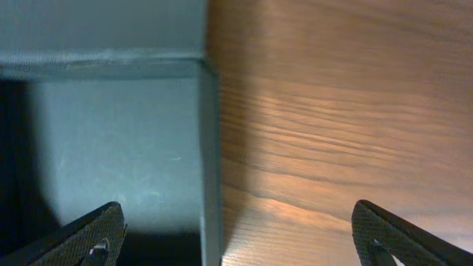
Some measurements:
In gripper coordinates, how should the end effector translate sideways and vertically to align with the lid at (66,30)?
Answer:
Go 9.6 centimeters left and 6.7 centimeters up.
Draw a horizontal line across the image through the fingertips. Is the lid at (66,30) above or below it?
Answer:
In the image, the lid at (66,30) is above the fingertips.
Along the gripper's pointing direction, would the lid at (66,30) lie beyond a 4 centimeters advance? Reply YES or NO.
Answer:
YES
